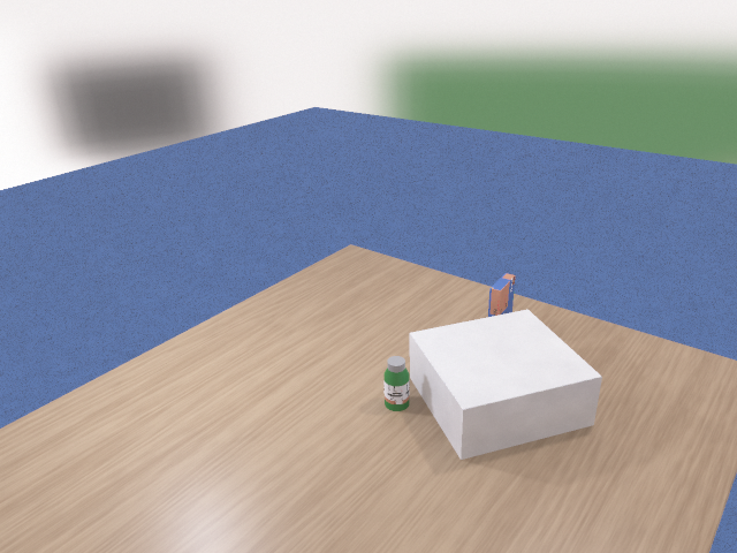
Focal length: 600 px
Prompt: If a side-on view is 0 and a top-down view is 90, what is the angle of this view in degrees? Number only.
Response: 27

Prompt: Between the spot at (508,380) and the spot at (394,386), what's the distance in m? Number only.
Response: 0.19

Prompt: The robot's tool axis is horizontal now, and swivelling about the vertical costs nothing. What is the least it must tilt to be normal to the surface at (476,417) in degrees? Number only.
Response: 0

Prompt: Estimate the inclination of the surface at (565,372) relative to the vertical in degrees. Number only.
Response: 90

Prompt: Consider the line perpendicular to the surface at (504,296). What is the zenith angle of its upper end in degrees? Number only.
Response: 90

